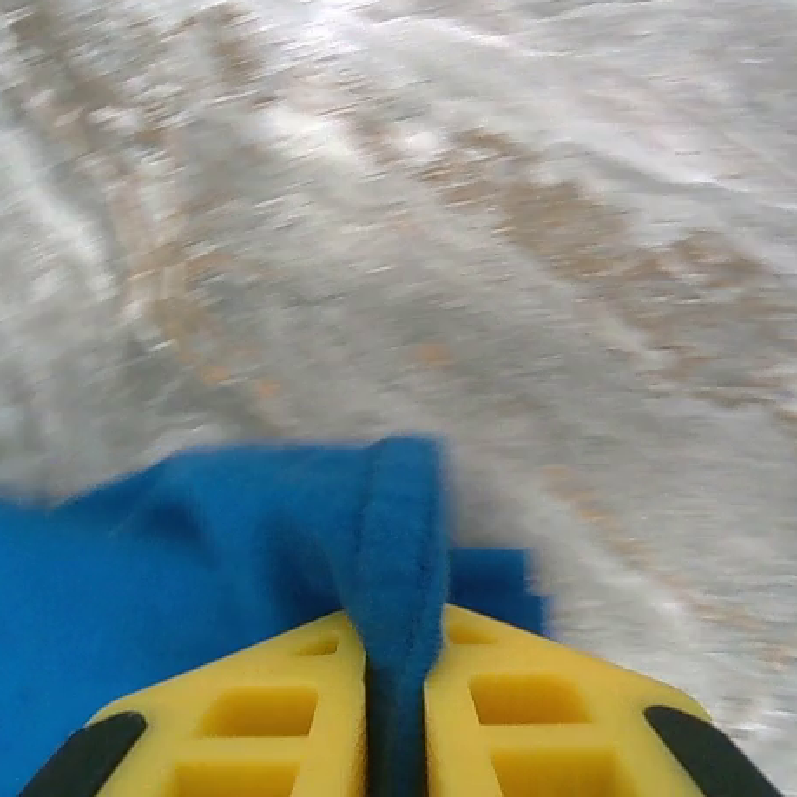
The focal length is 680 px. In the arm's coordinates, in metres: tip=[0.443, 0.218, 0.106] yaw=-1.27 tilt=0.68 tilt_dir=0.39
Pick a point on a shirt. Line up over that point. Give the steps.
Shirt: at (4, 624)
Spot straight below the gripper: (393, 637)
Error right in the picture ≈ -0.107 m
Error up in the picture ≈ -0.007 m
Picture right, in the arm's axes = (cos(yaw), sin(yaw)) = (cos(-1.27), sin(-1.27)) = (0.296, -0.955)
Picture up, in the arm's axes = (-sin(yaw), cos(yaw)) = (0.955, 0.296)
Move = error right * picture right + error up * picture up = -0.107 * (0.296, -0.955) + (-0.007) * (0.955, 0.296) = (-0.038, 0.100) m
Target = tip + move = (0.443, 0.218) + (-0.038, 0.100) = (0.405, 0.318) m
Distance to move = sqrt((-0.038)^2 + 0.100^2) = 0.107 m
Lined up already (within 0.02 m)? 0.107 >= 0.02, so no
